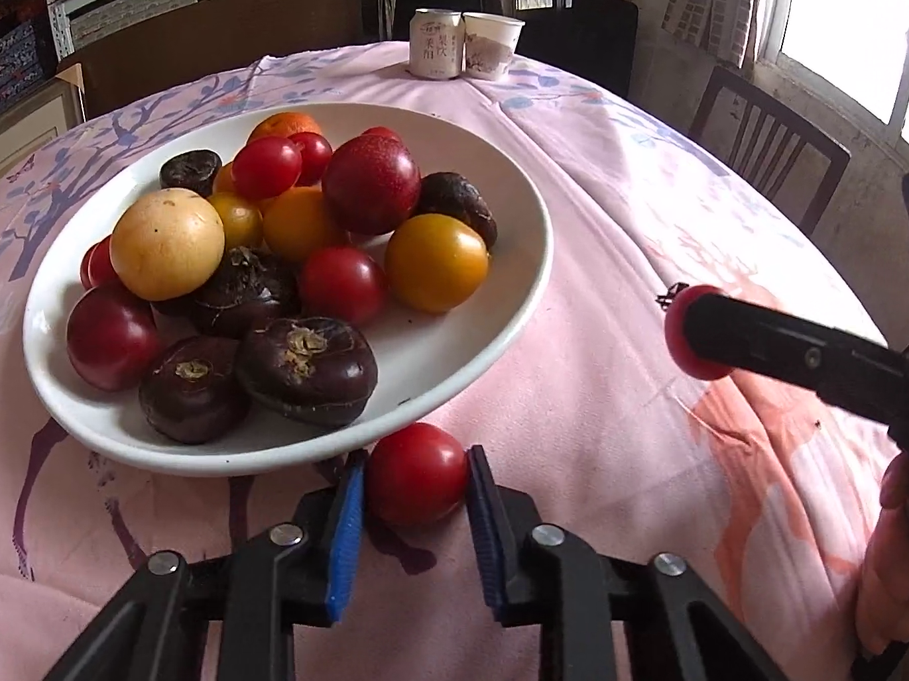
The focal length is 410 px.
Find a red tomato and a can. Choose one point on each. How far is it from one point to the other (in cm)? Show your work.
Red tomato: at (417, 472), depth ≈ 10.6 cm
Can: at (435, 45), depth ≈ 36.7 cm
Gap across the image ≈ 39.1 cm
Depth gap = 36.7 - 10.6 = 26.1 cm
Straight-line distance = sqrt(gap across the image^2 + depth gap^2) = sqrt(39.1^2 + 26.1^2) = 47.0 cm
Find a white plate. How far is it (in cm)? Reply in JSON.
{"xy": [506, 326], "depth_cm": 12.4}
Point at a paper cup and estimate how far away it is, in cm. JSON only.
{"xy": [490, 45], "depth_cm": 36.9}
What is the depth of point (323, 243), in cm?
15.3
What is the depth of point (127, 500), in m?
0.115
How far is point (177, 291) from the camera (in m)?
0.121
